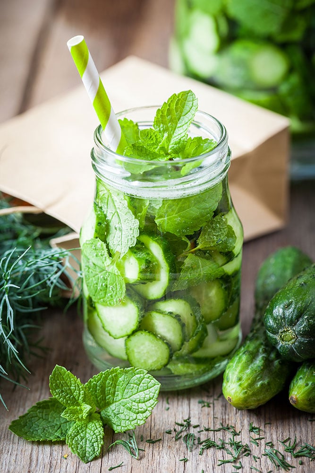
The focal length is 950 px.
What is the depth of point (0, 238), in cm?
59.1
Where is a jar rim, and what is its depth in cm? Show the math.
Pixel: (162, 163)
Endpoints: (94, 141), (227, 138)
Span in pixels = sqrt((227 - 94)**2 + (141 - 138)**2) = 133 px
True span ~ 6.6 cm
Distance = focal length * true span / span in pixels = 950 * 6.6 / 133 = 47.1 cm
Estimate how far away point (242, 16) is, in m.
0.627
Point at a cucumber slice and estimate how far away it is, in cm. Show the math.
Pixel: (161, 267)
Endpoints: (154, 298), (158, 235)
Span in pixels = sqrt((158 - 154)**2 + (298 - 235)**2) = 63 px
True span ~ 3.1 cm
Distance = focal length * true span / span in pixels = 950 * 3.1 / 63 = 46.7 cm
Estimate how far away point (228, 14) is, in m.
0.636
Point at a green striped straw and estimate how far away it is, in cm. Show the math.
Pixel: (97, 93)
Endpoints: (73, 37), (121, 153)
Span in pixels = sqrt((121 - 73)**2 + (153 - 37)**2) = 126 px
True span ~ 6.1 cm
Distance = focal length * true span / span in pixels = 950 * 6.1 / 126 = 46.0 cm
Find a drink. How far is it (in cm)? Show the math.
Pixel: (163, 260)
Endpoints: (156, 107), (161, 387)
Span in pixels = sqrt((161 - 156)**2 + (387 - 107)**2) = 280 px
True span ~ 14.2 cm
Distance = focal length * true span / span in pixels = 950 * 14.2 / 280 = 48.2 cm
